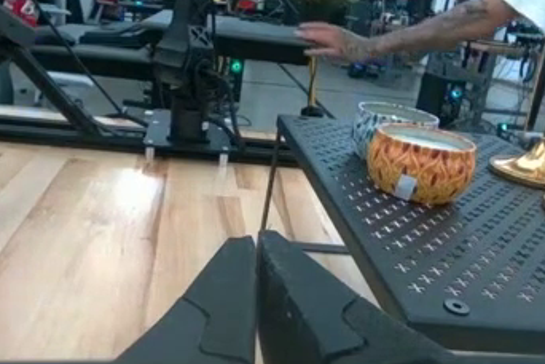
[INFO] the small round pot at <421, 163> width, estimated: 59 mm.
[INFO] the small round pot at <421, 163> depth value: 292 mm.
